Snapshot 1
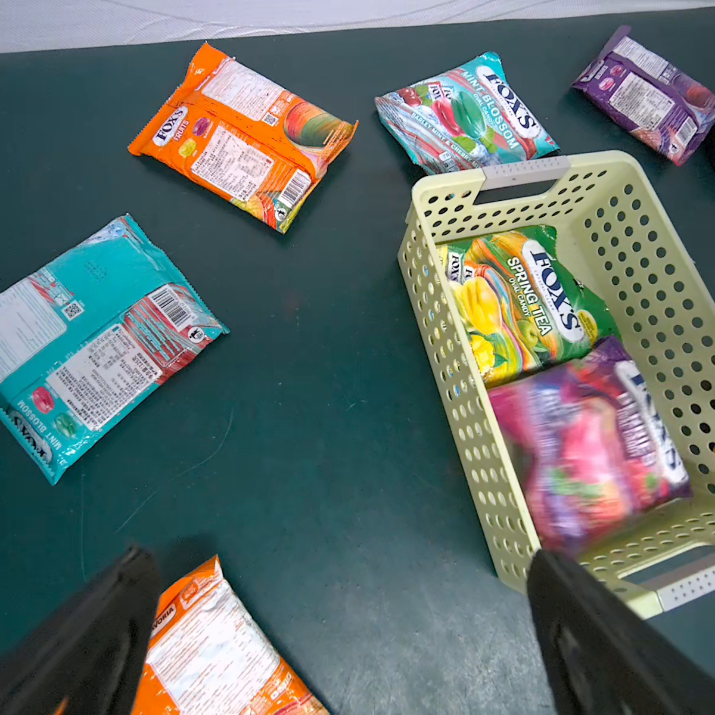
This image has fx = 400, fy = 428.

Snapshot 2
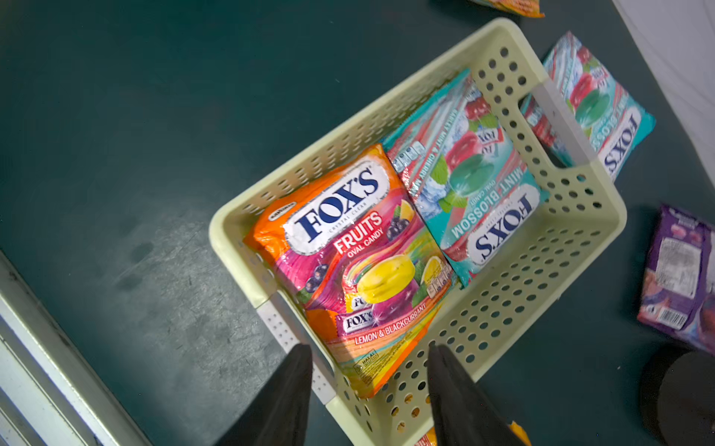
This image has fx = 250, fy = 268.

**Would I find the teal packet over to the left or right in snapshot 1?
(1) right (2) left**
2

